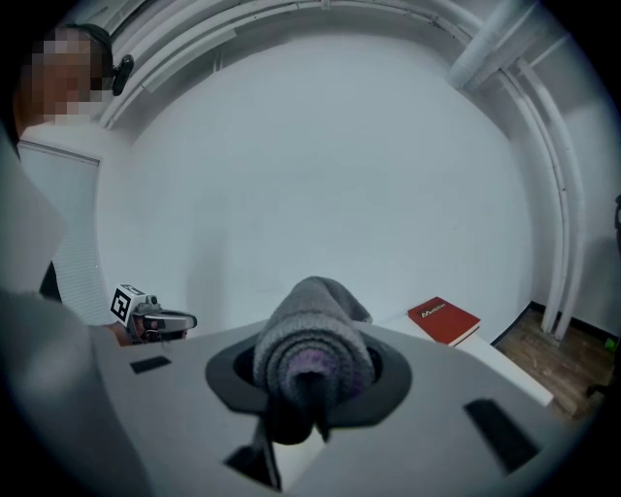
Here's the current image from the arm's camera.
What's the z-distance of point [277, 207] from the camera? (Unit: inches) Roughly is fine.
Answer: Its depth is about 23 in.
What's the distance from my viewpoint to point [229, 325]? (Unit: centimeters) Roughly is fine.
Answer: I'd estimate 64 cm.
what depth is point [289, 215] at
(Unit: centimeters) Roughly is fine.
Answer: Maybe 59 cm.
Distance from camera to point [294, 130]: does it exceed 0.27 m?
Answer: yes
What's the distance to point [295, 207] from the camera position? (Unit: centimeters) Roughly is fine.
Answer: Approximately 59 cm.
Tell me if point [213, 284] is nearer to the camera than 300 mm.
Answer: no
